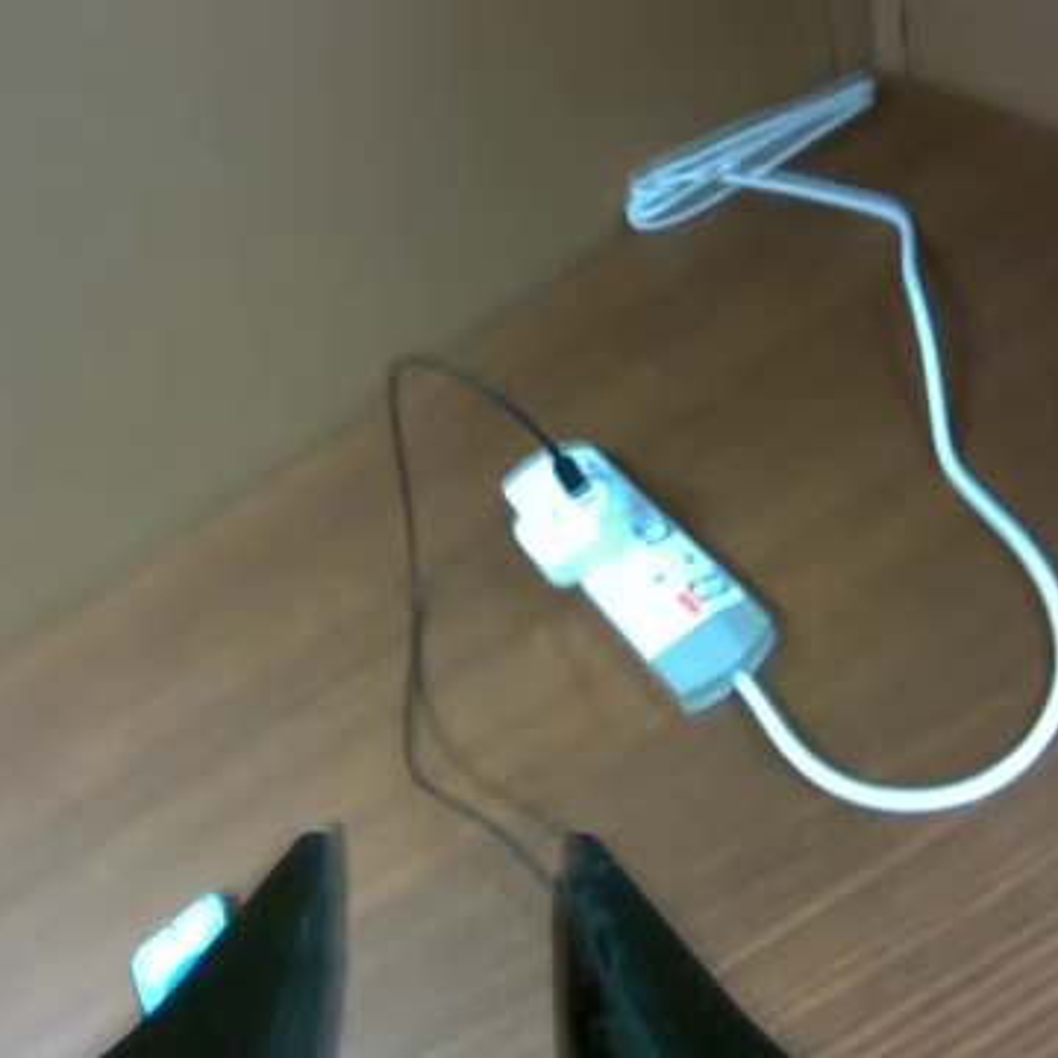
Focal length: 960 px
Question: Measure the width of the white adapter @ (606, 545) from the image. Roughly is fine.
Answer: 66 mm

